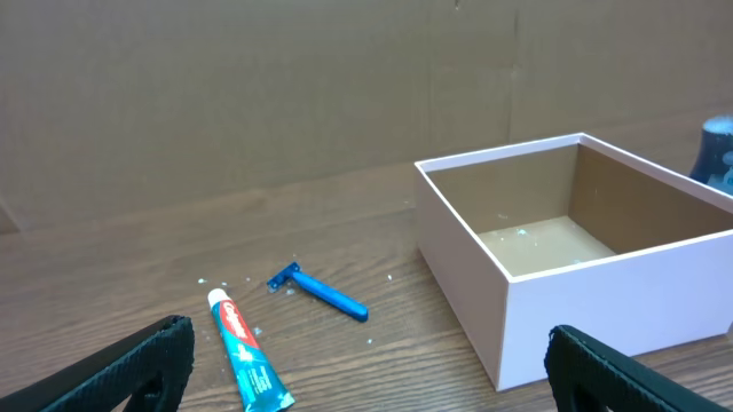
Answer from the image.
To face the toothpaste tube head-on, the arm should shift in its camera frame down.
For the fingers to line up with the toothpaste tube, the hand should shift 7.3 cm left.
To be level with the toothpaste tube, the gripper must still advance 10.8 cm.
